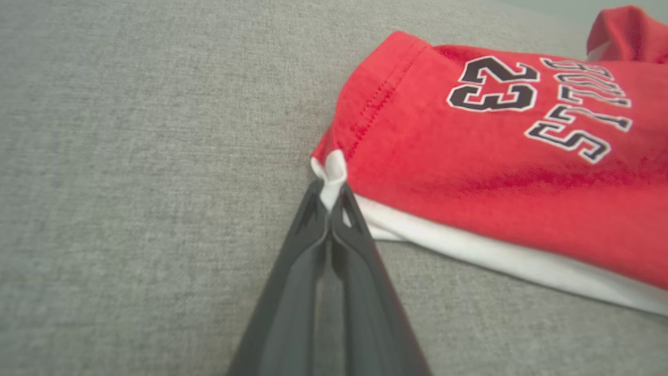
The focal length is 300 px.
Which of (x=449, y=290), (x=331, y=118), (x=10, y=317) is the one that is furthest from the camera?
(x=331, y=118)

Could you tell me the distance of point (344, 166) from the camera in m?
0.103

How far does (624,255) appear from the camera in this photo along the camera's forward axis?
0.314 ft

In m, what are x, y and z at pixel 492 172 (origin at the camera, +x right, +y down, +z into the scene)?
(0.054, -0.005, 0.105)

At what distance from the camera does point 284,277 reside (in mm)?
66

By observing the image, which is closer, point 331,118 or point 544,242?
point 544,242

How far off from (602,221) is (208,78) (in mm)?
153

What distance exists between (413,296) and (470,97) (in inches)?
3.28

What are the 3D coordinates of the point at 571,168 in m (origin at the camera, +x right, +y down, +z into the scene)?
(0.080, -0.007, 0.102)

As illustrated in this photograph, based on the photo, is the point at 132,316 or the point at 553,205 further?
the point at 553,205

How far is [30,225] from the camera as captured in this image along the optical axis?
0.253ft

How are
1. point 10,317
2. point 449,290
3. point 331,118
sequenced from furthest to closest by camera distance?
point 331,118 → point 449,290 → point 10,317

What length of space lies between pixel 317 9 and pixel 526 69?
118 millimetres

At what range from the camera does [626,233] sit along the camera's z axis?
3.82 inches

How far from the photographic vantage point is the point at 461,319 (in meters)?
0.094

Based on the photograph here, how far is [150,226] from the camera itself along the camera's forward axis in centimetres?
8.5

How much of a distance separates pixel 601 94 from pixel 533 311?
8.5 cm

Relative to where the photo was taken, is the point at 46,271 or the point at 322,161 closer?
the point at 46,271

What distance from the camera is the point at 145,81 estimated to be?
113 mm

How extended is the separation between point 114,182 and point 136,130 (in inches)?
0.85

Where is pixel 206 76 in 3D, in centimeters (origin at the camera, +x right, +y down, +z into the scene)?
(-5.4, -4.7, 12.1)

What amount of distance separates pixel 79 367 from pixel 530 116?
156 mm

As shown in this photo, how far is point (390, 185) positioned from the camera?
0.346 feet
